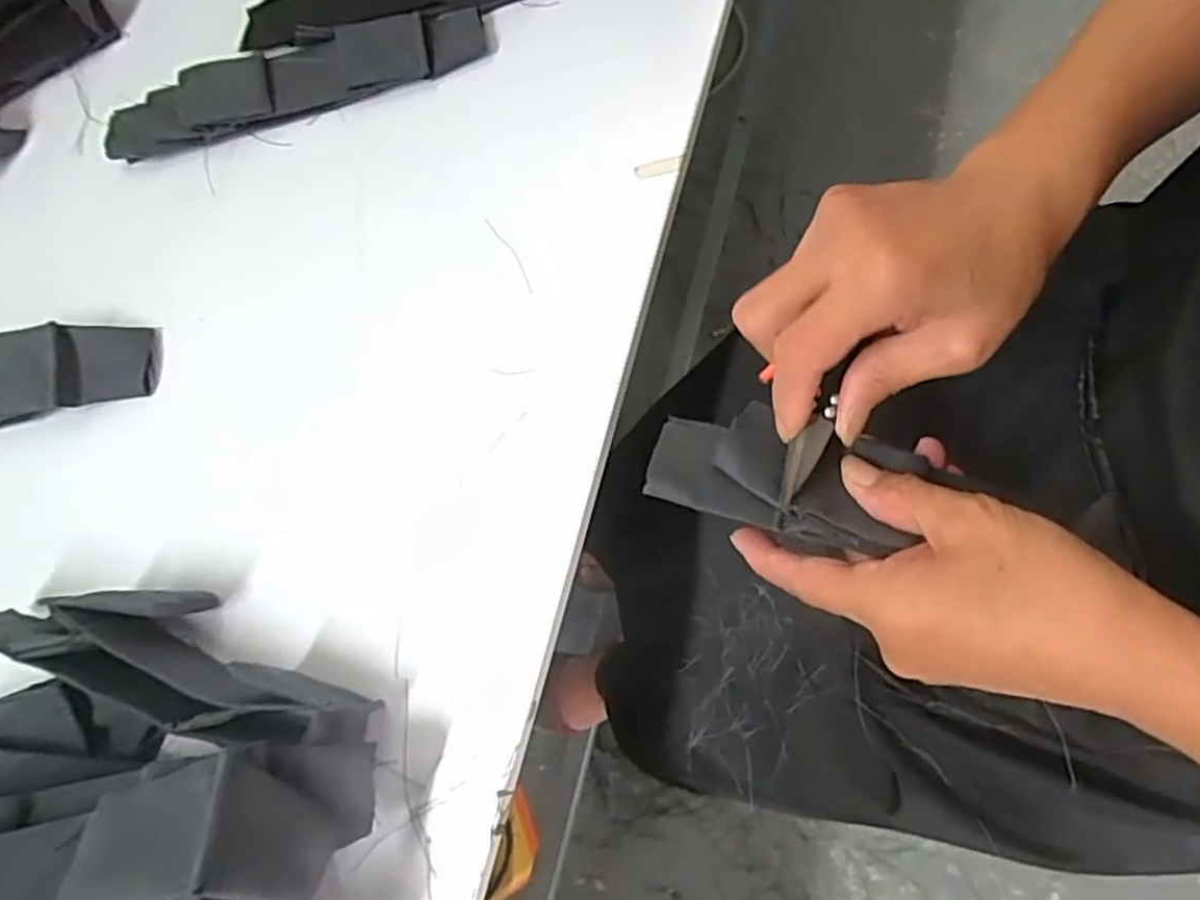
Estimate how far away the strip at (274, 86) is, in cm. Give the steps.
Edges: (106, 132), (491, 25)
Real size: about 24.4 cm
Size in the image = sqrt((491 - 106)^2 + (132 - 25)^2) = 400 px
Focal length: about 720 px
Depth = focal length * real size / size in the image = 720 * 24.4 / 400 = 43.9 cm
